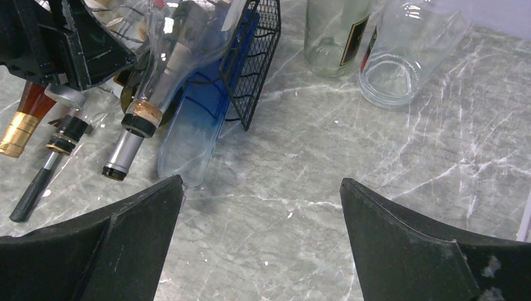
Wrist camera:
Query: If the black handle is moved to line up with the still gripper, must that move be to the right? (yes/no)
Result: Yes.
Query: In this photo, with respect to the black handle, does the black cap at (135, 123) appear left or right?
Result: right
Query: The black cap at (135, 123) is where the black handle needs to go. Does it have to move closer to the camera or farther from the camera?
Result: closer
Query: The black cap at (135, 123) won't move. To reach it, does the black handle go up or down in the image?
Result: up
